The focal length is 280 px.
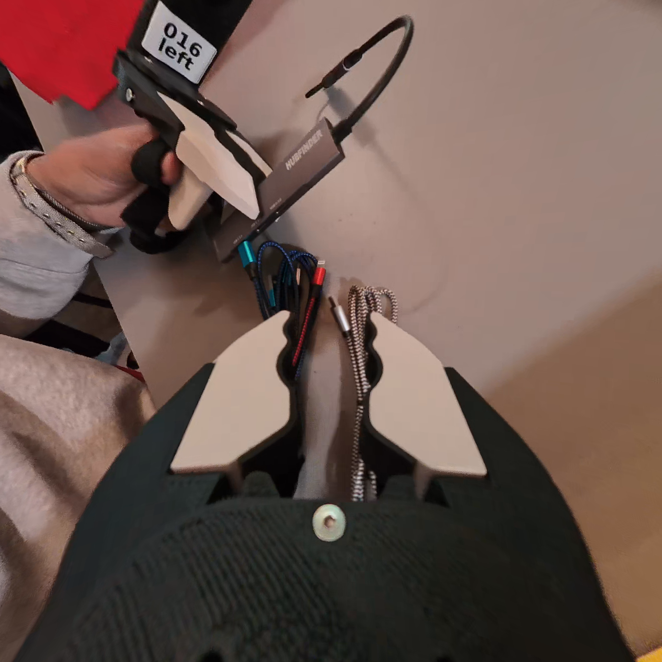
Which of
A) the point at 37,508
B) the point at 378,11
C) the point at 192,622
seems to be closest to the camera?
the point at 192,622

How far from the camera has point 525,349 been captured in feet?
0.563

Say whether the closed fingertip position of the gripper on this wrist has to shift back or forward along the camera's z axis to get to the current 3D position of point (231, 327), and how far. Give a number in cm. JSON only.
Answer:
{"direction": "forward", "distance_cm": 8.3}

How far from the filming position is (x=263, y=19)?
0.898ft

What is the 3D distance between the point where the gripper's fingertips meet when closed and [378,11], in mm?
288

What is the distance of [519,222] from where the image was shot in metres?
0.184

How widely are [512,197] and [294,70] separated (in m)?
0.224

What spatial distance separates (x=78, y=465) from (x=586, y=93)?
47.4cm

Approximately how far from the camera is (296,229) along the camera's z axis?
22.8 centimetres

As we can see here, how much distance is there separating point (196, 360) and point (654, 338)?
1.000 ft

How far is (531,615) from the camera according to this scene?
1.60 inches

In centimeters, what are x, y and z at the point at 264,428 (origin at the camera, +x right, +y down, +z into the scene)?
(-1.7, 2.5, 7.2)

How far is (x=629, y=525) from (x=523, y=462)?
0.155m

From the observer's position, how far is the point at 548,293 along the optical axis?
0.569 feet

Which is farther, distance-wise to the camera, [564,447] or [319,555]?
[564,447]

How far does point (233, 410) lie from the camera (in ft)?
0.253

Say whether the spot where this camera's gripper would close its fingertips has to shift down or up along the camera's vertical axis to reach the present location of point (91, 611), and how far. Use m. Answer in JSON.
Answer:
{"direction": "down", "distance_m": 0.048}

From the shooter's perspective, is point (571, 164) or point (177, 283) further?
point (177, 283)

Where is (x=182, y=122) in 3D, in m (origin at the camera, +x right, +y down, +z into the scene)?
(-0.081, -0.114, 0.152)

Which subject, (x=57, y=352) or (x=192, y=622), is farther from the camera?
(x=57, y=352)

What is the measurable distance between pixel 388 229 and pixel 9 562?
0.355 metres

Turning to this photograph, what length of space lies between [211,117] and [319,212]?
0.320ft

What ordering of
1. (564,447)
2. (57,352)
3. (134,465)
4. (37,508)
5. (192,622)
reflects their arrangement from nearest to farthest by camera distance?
(192,622)
(134,465)
(564,447)
(37,508)
(57,352)

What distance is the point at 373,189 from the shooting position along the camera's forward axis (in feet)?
0.706

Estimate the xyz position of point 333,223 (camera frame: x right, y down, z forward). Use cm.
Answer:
(0.2, -8.5, 22.0)

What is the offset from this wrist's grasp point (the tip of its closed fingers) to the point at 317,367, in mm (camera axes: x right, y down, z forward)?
(-10, 34, 59)

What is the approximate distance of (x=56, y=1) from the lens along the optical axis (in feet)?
0.788
